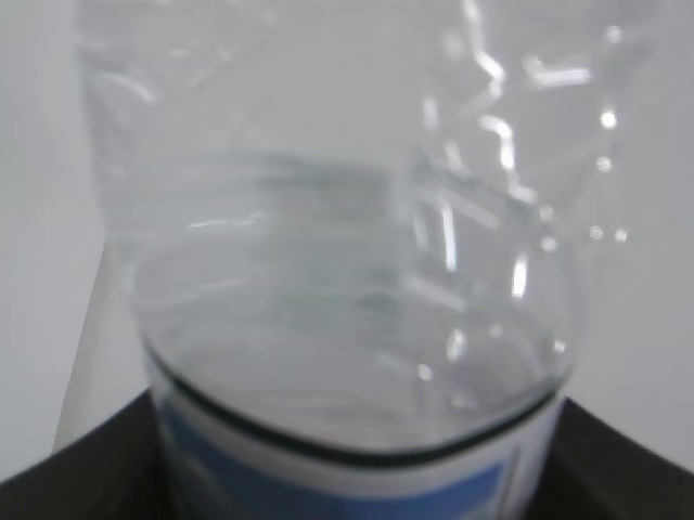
What is the depth value of the spot at (x=36, y=202)?
A. 227 mm B. 696 mm C. 397 mm
C
Depth-wise, which is further back, the spot at (x=33, y=57) or the spot at (x=668, y=425)?
A. the spot at (x=668, y=425) B. the spot at (x=33, y=57)
B
How much larger is the depth of the spot at (x=76, y=280) than that of the spot at (x=667, y=397)?
A. 127 mm B. 41 mm C. 72 mm
A
How far is the spot at (x=8, y=34) from me, looking through this camera?
A. 248 mm B. 375 mm
B
I want to know how far the spot at (x=4, y=373) is from the camera.
A. 988 mm B. 1626 mm C. 365 mm D. 601 mm
C
how far apart the spot at (x=36, y=202) and the spot at (x=668, y=425)
A. 935 mm B. 444 mm
B
What is the Euclidean distance between the spot at (x=76, y=280) and the spot at (x=667, y=397)?
A. 1906 mm B. 903 mm C. 427 mm
C
